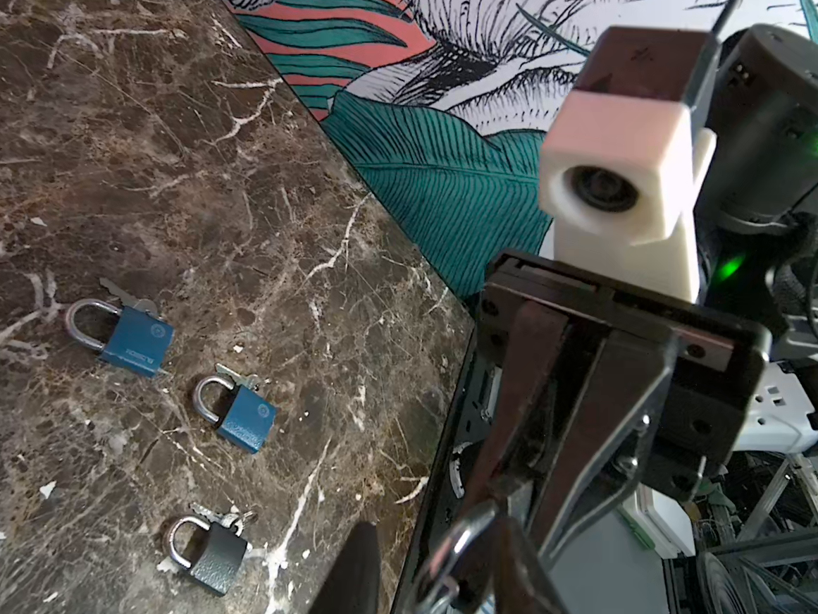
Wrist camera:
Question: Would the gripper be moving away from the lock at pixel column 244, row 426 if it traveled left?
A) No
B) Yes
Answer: A

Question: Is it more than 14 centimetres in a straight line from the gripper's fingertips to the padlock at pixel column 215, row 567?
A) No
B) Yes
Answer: B

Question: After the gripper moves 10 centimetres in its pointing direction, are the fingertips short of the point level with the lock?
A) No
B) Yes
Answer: B

